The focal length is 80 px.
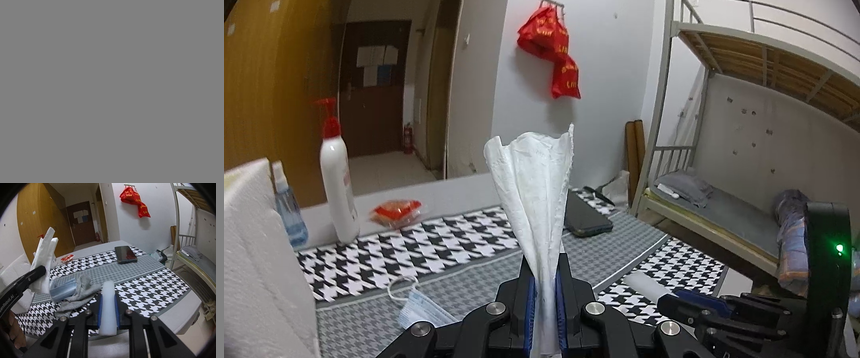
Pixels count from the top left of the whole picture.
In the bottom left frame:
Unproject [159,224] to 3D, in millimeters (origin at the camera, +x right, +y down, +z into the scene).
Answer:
(1047, -1026, 1212)

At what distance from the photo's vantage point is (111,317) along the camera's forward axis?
9.8cm

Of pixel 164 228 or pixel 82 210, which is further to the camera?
pixel 82 210

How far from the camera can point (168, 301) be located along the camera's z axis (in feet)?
0.484

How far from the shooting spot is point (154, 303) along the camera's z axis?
6.08 inches

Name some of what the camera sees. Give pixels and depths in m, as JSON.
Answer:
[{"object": "blue surgical mask", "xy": [63, 292], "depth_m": 0.192}, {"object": "grey fabric rag", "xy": [81, 291], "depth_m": 0.182}, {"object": "white translucent soft bar", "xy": [108, 304], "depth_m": 0.112}, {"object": "black-and-white houndstooth tablecloth", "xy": [148, 289], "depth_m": 0.189}]

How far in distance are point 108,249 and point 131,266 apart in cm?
20.9

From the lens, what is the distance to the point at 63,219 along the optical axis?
2037 millimetres

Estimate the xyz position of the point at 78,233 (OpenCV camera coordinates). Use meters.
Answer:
(-1.360, -1.879, 3.234)

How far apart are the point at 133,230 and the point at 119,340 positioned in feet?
4.814

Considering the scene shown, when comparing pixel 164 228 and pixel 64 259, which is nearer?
pixel 64 259

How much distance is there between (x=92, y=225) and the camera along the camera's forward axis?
10.546 ft

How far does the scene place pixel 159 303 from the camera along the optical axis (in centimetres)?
15.1

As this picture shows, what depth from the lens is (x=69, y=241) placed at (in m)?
2.640

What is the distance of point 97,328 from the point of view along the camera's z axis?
0.215ft

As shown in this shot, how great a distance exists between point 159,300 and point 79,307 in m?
0.186

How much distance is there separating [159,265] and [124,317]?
0.870 feet

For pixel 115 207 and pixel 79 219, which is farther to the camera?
pixel 79 219
